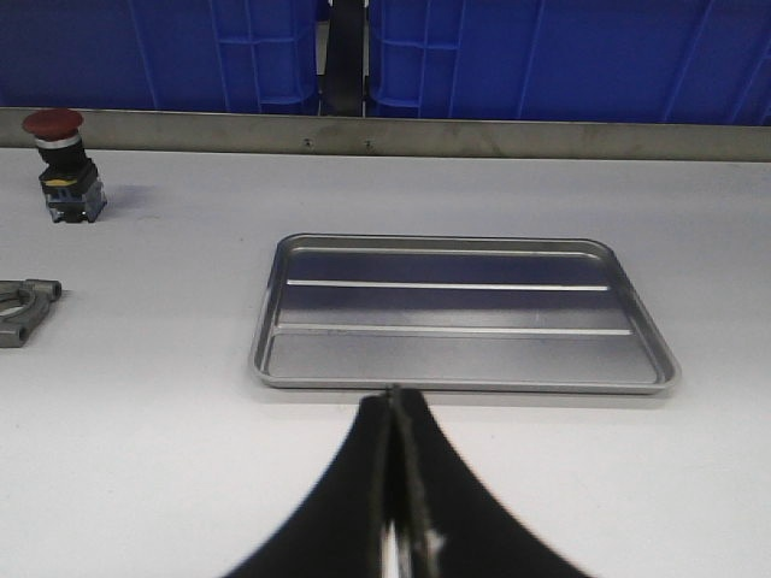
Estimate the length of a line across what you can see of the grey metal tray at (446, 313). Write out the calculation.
Actual size: about 23.8 cm
Edges: (263, 310), (650, 316)
Size in the image = sqrt((650 - 263)^2 + (316 - 310)^2) = 387 px
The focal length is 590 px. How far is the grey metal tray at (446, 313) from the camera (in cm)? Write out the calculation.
Distance = focal length * actual size / size in the image = 590 * 23.8 / 387 = 36.3 cm
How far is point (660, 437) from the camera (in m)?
0.303
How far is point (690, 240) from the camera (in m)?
0.459
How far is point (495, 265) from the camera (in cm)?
42.0
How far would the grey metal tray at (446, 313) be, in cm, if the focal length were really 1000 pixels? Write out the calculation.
Distance = focal length * actual size / size in the image = 1000 * 23.8 / 387 = 61.5 cm
